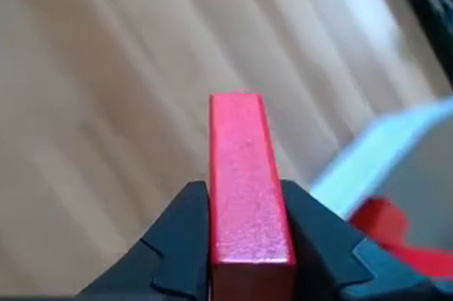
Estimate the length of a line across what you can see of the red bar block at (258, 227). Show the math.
Actual size ≈ 1.4 cm
Opposite edges: (210, 227), (288, 227)
Size in pixels = 288 − 210 = 78 px
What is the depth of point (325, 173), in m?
0.332
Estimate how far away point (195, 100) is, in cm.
28.9
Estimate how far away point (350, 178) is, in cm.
30.4
